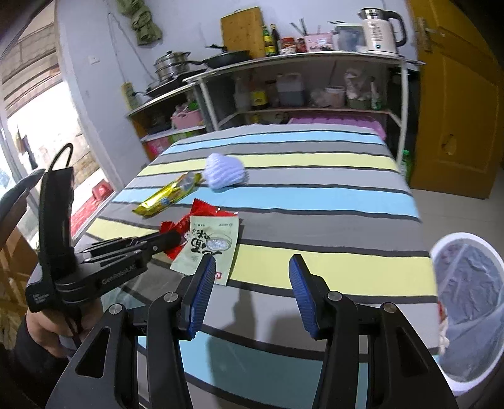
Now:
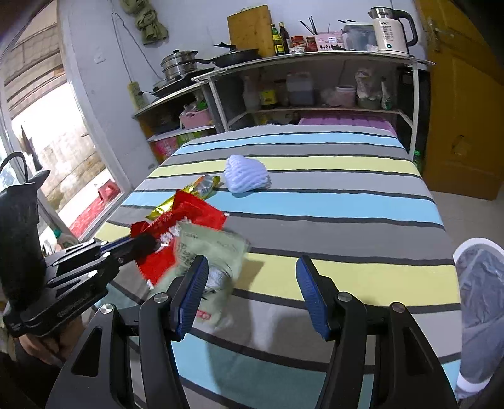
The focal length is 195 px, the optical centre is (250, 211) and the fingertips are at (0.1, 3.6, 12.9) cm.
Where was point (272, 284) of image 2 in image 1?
[251, 272]
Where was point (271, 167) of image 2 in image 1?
[250, 164]
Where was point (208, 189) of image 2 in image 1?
[189, 185]
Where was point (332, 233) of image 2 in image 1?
[301, 224]
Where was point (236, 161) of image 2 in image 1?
[215, 158]
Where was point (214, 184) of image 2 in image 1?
[196, 181]
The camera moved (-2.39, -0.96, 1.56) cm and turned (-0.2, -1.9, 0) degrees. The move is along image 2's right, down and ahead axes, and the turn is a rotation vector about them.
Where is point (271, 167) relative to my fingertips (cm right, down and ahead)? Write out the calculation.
Match in image 1: (250, 164)
Lens distortion: small
Corrected for the turn = (250, 164) rotated by (0.2, 1.9, 0) degrees = (256, 163)
Parallax in x = 256 − 271 = -15 px
Pixels from centre = 256 − 250 = 6 px
Depth = (focal length × move right − pixels from centre × move ahead) / parallax = (195 × (-2.39) − 6 × 1.56) / (-15) = (-466.05 − 9.36) / (-15) = -475.41 / (-15) = 31.7 cm
Right of the camera ≈ 3.4 cm
Down from the camera ≈ -7.4 cm
From the fingertips = (right, down, depth) − fingertips = (3.4, -7.4, 31.7) − (0.1, 3.6, 12.9) = (3.3, -11.0, 18.8) cm
If I closed now, would that point be between the fingertips? no
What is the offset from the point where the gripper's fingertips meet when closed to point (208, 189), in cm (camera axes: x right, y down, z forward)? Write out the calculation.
Match in image 1: (189, 185)
Lens distortion: too large to triangulate
Depth by eye ≈ 29.1 cm
Right of the camera ≈ -6.5 cm
Down from the camera ≈ -3.3 cm
From the fingertips = (right, down, depth) − fingertips = (-6.5, -3.3, 29.1) − (0.1, 3.6, 12.9) = (-6.6, -6.9, 16.2) cm
If I closed now, would that point be between the fingertips? no
